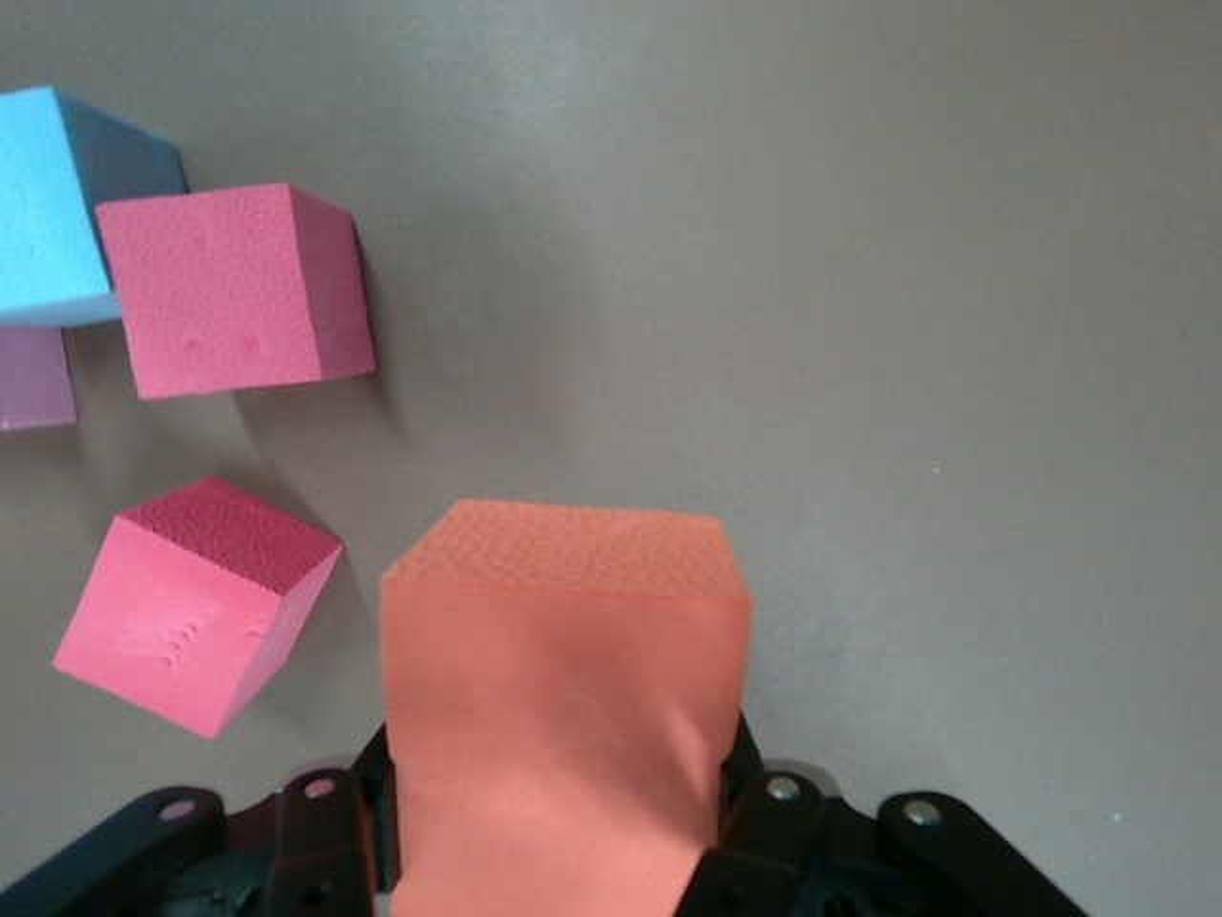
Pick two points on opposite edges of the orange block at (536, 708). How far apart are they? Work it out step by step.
Physical size: about 5.6 cm
Edge pixels: (386, 708), (737, 708)
Apparent size = 737 - 386 = 351 px
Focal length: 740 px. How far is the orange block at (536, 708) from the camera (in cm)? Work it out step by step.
Depth = focal length * physical size / apparent size = 740 * 5.6 / 351 = 11.8 cm
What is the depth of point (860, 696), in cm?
32.1
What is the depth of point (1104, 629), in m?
0.316
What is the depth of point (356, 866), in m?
0.090
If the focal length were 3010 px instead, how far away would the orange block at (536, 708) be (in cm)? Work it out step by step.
Depth = focal length * physical size / apparent size = 3010 * 5.6 / 351 = 48.0 cm
